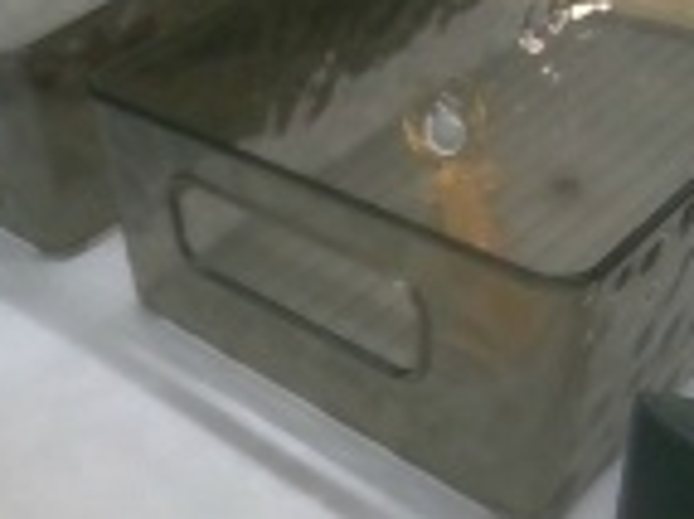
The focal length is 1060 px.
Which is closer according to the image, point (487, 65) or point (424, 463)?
point (424, 463)

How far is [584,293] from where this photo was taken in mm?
211

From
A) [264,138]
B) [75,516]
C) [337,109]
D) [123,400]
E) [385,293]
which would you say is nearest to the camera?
[75,516]

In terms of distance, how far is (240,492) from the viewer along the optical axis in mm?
269

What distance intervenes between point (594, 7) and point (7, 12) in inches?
9.98

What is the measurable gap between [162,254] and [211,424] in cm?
5.3

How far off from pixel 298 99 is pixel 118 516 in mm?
160

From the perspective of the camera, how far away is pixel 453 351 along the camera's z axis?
23.8 centimetres

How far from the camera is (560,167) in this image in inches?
14.94

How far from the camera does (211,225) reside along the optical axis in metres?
0.30

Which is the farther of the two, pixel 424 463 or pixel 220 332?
pixel 220 332

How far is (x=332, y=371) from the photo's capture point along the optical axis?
274mm

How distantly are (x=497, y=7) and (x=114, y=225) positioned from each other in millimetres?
178

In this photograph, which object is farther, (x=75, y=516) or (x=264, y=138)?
(x=264, y=138)

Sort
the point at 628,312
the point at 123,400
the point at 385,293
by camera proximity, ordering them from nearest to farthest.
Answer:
the point at 628,312 → the point at 123,400 → the point at 385,293

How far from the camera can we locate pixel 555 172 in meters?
0.38

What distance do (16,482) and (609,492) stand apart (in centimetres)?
15.3

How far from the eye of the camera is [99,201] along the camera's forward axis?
1.159 ft

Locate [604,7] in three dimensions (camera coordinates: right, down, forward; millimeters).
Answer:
(103, -102, 473)

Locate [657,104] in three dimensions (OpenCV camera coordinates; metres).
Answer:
(0.109, -0.054, 0.409)

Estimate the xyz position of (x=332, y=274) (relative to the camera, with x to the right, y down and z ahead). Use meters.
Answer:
(-0.005, 0.005, 0.321)

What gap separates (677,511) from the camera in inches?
3.52

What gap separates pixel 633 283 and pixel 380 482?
8.3 cm
